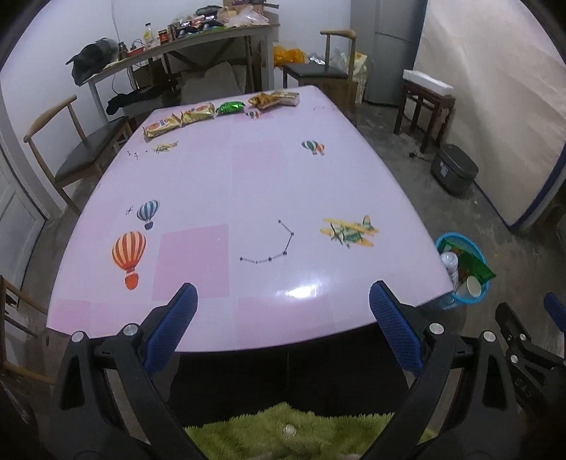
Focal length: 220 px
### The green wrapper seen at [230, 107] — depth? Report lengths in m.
Seen from the camera, the green wrapper seen at [230, 107] lies at a depth of 0.493 m.

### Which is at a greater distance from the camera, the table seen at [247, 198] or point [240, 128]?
As for the table seen at [247, 198] and point [240, 128], the farther away is point [240, 128].

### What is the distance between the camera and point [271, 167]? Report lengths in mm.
The estimated depth of point [271, 167] from the camera is 342 mm.

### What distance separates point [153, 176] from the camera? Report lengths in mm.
In camera coordinates, point [153, 176] has a depth of 347 mm.

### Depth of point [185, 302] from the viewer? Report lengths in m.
The camera sees point [185, 302] at a depth of 0.098 m.

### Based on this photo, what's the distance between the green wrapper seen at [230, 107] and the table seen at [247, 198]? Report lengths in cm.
The direct distance between the green wrapper seen at [230, 107] and the table seen at [247, 198] works out to 34.2 cm.

